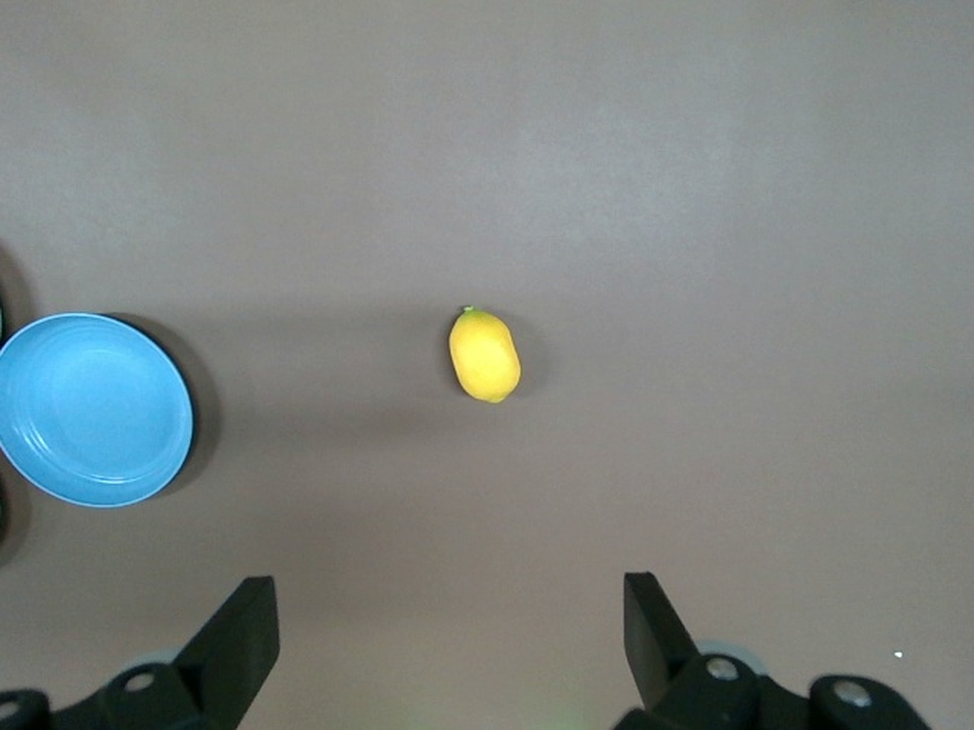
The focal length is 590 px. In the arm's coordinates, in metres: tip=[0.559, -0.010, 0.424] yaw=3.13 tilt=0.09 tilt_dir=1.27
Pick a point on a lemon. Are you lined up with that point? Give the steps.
Lemon: pixel (481, 342)
Spot straight below the gripper: (484, 352)
Offset right in the picture ≈ -0.002 m
Offset up in the picture ≈ 0.009 m
Picture right, in the arm's axes = (cos(yaw), sin(yaw)) = (cos(3.13), sin(3.13)) = (-1.000, 0.012)
Picture up, in the arm's axes = (-sin(yaw), cos(yaw)) = (-0.012, -1.000)
Move = offset right × picture right + offset up × picture up = -0.002 × (-1.000, 0.012) + 0.009 × (-0.012, -1.000) = (0.002, -0.009) m
Goal = tip + move = (0.559, -0.010) + (0.002, -0.009) = (0.561, -0.019) m
Length of the move = √(0.002² + (-0.009)²) = 0.009 m
Lined up (within 0.02 m)? 0.009 < 0.02, so yes
